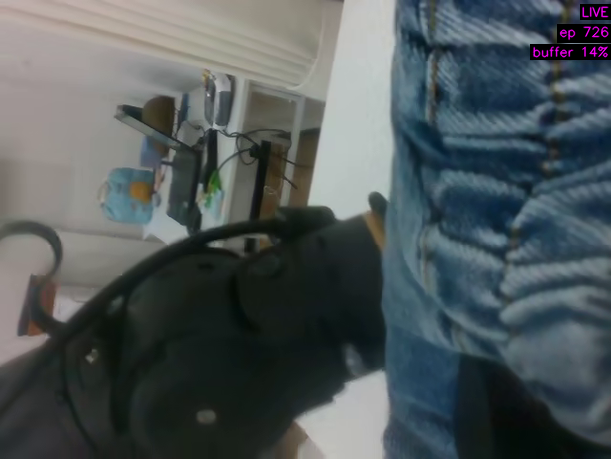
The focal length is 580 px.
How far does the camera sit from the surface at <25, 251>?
2.92m
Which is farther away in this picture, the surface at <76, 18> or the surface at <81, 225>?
the surface at <81, 225>
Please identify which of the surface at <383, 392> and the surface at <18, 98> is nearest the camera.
the surface at <383, 392>
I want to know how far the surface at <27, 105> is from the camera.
2.71m
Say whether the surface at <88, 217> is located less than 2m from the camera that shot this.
no
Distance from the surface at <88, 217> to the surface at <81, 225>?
0.05m
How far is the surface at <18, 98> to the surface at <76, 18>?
2.20m
